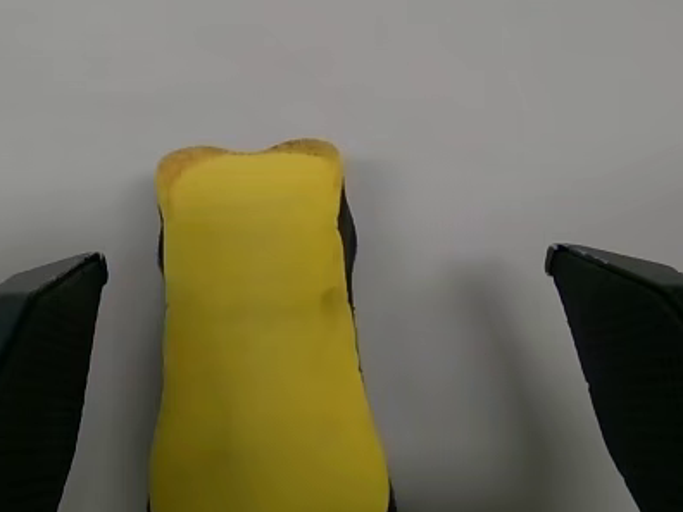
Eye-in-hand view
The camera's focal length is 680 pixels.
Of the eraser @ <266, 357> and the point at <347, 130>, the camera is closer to the eraser @ <266, 357>.
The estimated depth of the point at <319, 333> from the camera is 4.2 in.
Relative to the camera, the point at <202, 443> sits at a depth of 3.9 in.
